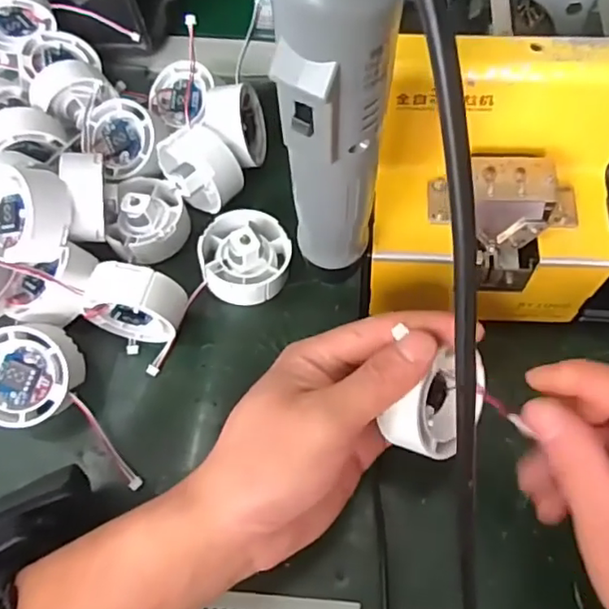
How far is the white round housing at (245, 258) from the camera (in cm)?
35.4
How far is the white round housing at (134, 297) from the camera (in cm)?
33.6
